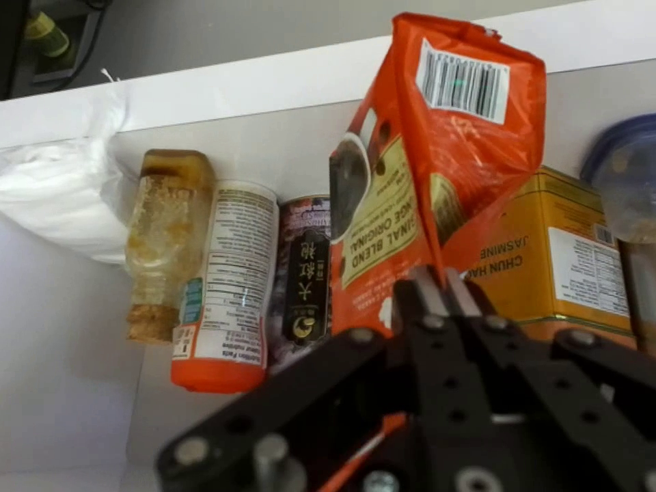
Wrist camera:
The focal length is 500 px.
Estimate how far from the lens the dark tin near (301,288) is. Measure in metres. Maybe 0.346 metres.
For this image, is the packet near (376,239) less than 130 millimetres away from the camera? No
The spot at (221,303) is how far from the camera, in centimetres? Its depth is about 32.1 centimetres.
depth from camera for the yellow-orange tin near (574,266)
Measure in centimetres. I'd estimate 30.2 centimetres.
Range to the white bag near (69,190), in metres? Approximately 0.309 metres.
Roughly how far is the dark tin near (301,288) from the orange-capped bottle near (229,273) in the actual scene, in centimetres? About 5.0 centimetres, straight-line.
